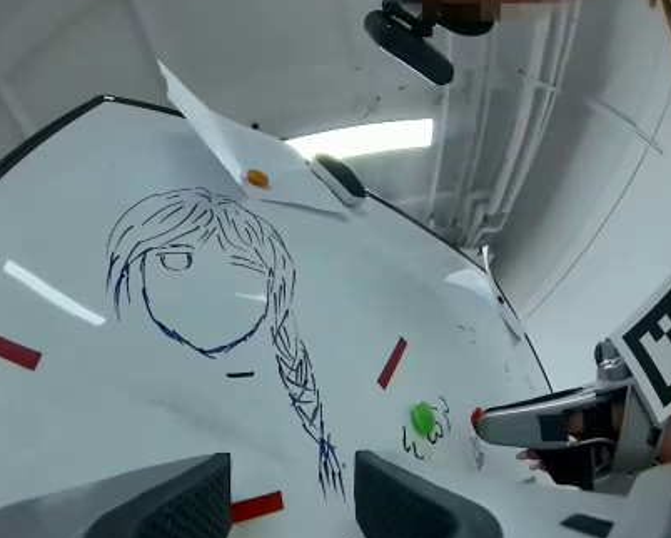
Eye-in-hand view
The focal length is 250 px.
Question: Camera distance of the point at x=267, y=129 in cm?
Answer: From where the picture was taken, the point at x=267, y=129 is about 214.6 centimetres away.

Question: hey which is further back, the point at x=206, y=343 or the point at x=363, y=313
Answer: Between the point at x=363, y=313 and the point at x=206, y=343, the one that lies farther from the camera is the point at x=363, y=313.

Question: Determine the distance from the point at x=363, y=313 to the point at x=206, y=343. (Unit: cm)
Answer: The real-world distance between the point at x=363, y=313 and the point at x=206, y=343 is approximately 15.9 centimetres.

